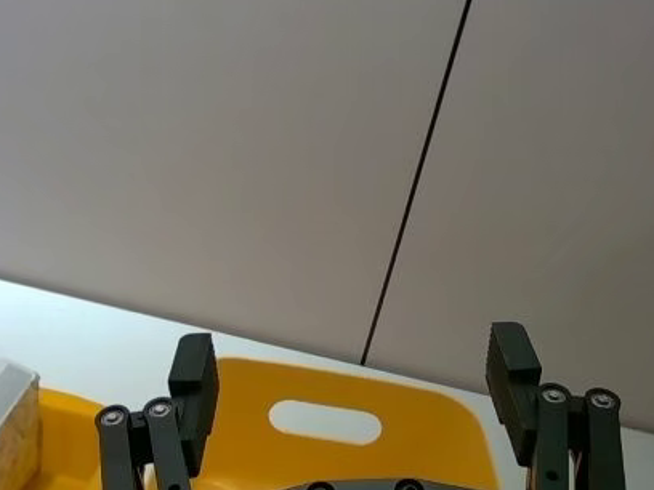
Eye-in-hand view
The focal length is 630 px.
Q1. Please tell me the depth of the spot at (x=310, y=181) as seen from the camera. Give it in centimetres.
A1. 54.4 centimetres

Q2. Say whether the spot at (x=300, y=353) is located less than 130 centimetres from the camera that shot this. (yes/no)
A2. yes

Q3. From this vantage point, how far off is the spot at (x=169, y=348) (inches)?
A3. 23.2 inches

